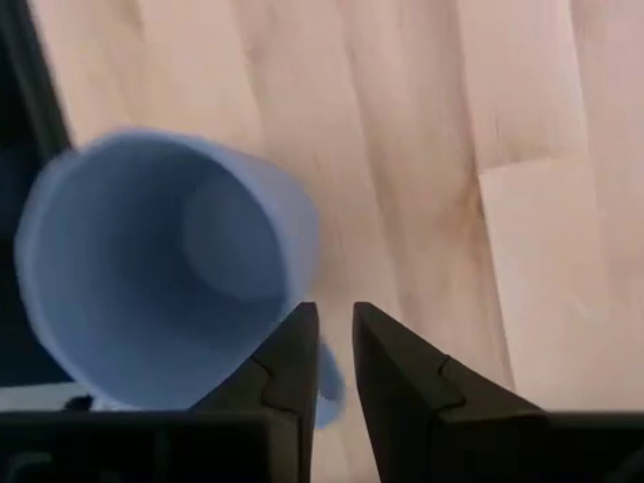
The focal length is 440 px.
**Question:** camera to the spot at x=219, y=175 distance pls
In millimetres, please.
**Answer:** 210 millimetres

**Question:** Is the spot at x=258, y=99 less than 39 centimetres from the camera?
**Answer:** Yep

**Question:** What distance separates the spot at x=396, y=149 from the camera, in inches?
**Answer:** 8.0 inches

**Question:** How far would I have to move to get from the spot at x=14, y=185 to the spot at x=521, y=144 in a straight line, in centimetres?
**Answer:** 26.0 centimetres

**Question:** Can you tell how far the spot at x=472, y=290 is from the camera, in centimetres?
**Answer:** 21.1 centimetres

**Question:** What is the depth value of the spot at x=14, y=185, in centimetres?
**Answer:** 23.0 centimetres

